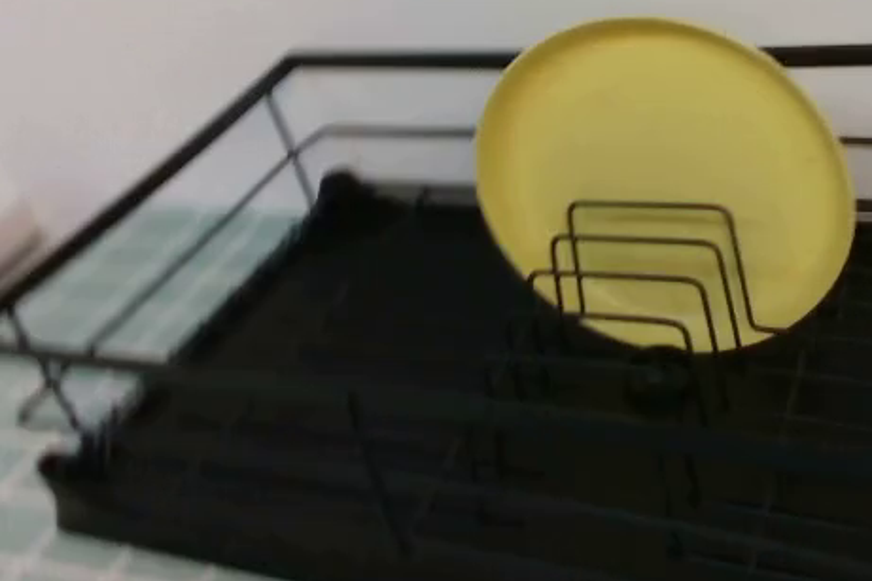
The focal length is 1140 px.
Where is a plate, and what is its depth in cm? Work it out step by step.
Position in the image: (657, 140)
Endpoints: (477, 185), (850, 185)
Size in pixels = 850 − 477 = 373 px
Actual size ≈ 18.9 cm
Distance from the camera = focal length × actual size / size in pixels = 1140 × 18.9 / 373 = 57.8 cm
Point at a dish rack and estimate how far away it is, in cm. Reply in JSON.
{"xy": [700, 510], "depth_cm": 48.6}
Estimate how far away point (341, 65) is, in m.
0.704
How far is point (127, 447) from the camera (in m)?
0.572
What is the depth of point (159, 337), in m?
0.684
